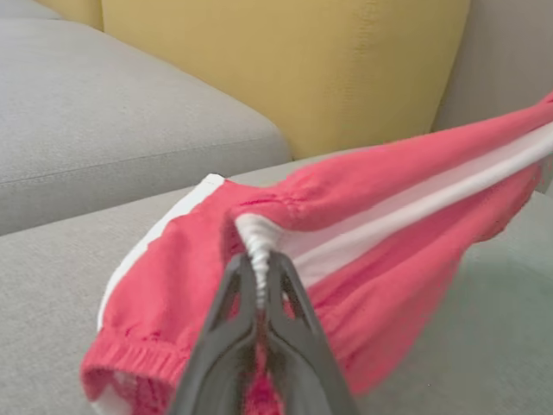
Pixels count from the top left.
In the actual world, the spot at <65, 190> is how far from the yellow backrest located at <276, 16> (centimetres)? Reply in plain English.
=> Around 49.3 centimeters.
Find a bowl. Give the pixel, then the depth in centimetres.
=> I can't tell, because I don't see any bowl.
